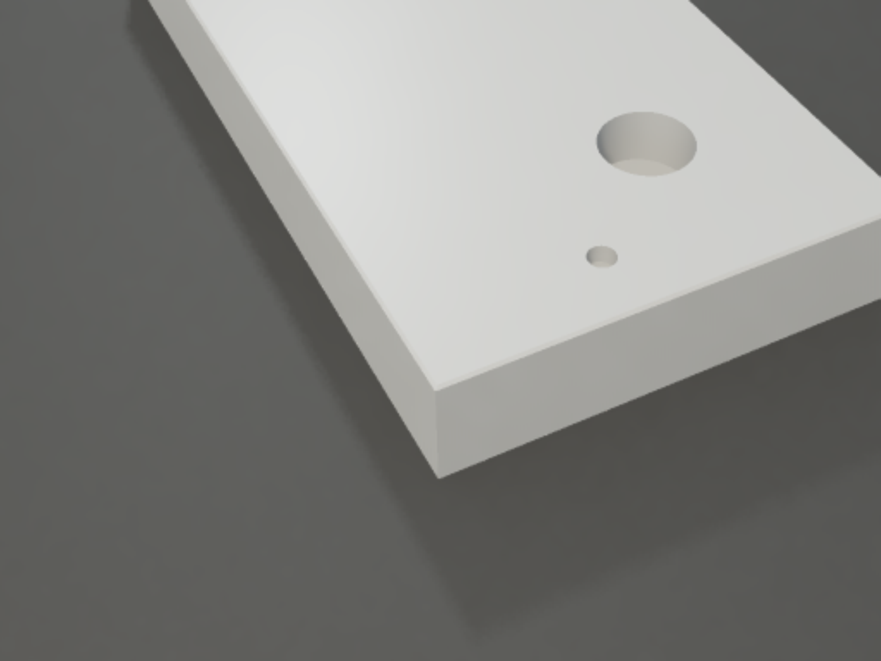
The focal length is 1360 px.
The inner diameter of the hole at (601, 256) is 0.005 m.
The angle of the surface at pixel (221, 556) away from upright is 90°.
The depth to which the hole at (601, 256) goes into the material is 0.003 m.
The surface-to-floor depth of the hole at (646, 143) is 0.010 m.
